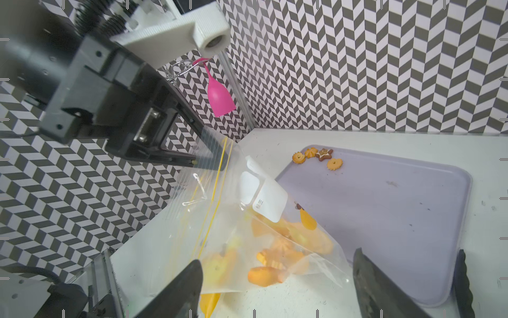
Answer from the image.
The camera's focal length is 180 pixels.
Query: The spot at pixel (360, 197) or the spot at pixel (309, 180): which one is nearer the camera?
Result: Going with the spot at pixel (360, 197).
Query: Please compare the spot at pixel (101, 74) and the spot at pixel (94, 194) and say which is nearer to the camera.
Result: The spot at pixel (101, 74), by the look of it.
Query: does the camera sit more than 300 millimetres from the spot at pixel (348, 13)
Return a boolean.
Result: true
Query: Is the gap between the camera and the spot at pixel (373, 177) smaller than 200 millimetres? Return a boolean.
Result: false
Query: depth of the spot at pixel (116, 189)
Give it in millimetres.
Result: 583 millimetres or so.
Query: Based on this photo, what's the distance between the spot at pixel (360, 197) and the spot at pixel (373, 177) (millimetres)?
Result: Approximately 64 millimetres.
